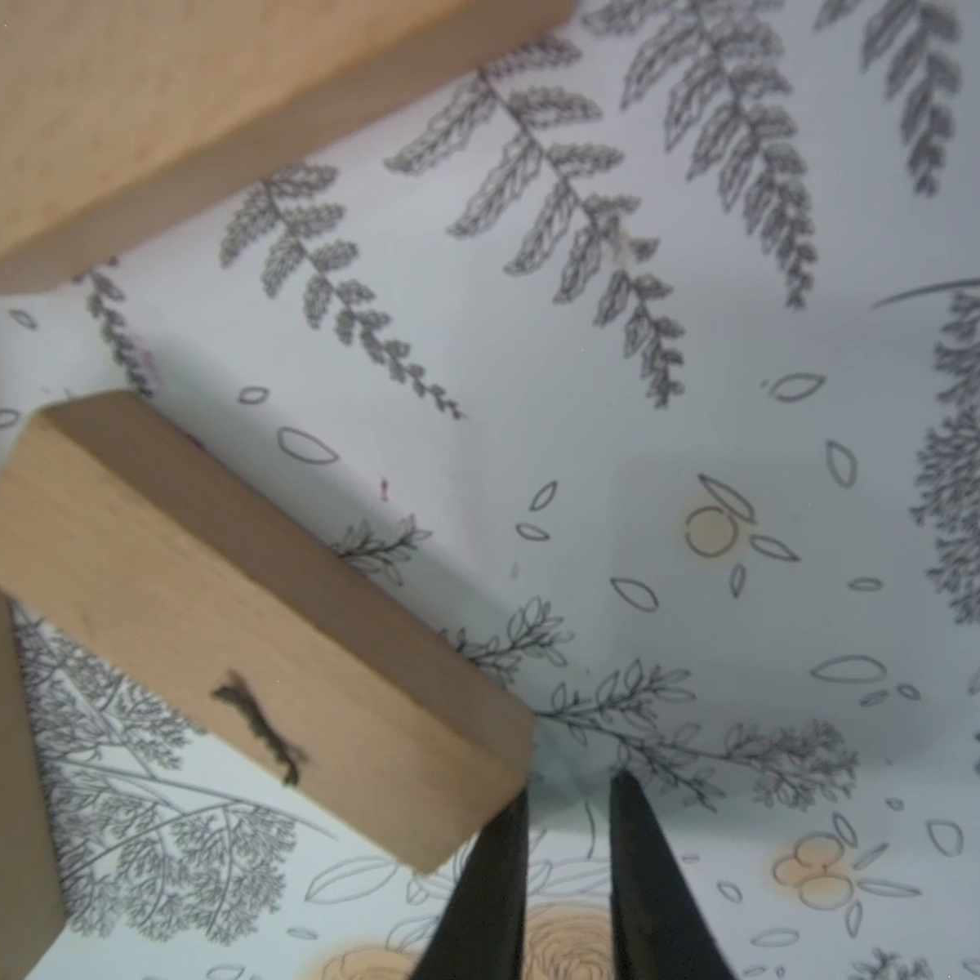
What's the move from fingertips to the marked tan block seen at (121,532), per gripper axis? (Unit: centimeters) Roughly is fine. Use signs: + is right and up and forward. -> (-5, 5, -1)
